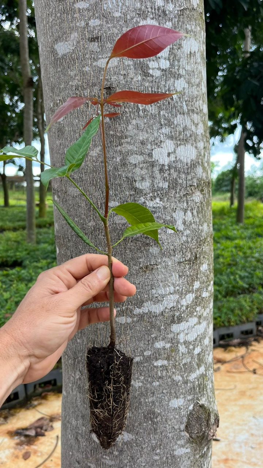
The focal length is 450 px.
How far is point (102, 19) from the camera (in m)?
0.575
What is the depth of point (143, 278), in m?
0.592
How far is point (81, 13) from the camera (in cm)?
57.9
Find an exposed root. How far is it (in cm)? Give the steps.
Position in the image: (108, 392)
Endpoints: (108, 347), (108, 448)
Span in pixels = 448 - 347 = 101 px
Physical span ~ 12.8 cm
Distance = focal length * physical span / span in pixels = 450 * 12.8 / 101 = 57.0 cm
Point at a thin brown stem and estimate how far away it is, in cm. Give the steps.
Position in the image: (106, 220)
Endpoints: (106, 61), (113, 346)
Span in pixels = sqrt((113 - 106)**2 + (346 - 61)**2) = 285 px
Physical span ~ 35.8 cm
Distance = focal length * physical span / span in pixels = 450 * 35.8 / 285 = 56.5 cm
